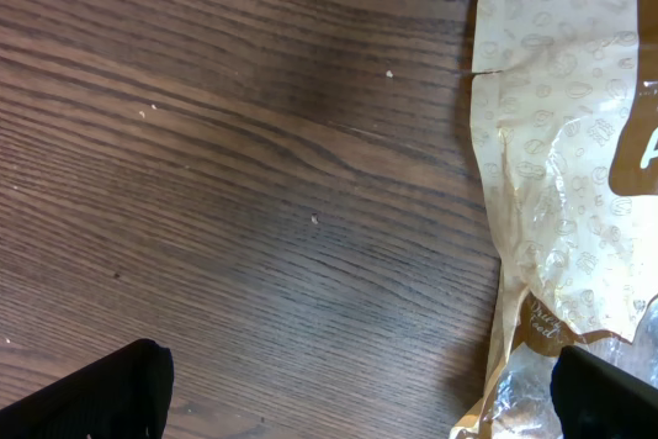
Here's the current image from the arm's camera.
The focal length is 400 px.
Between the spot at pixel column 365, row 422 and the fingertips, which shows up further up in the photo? The fingertips.
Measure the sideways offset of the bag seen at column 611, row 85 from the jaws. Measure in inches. Right 3 in.
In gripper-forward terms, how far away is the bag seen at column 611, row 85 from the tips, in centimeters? Around 5 cm.
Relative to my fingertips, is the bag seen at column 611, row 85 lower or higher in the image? Higher.
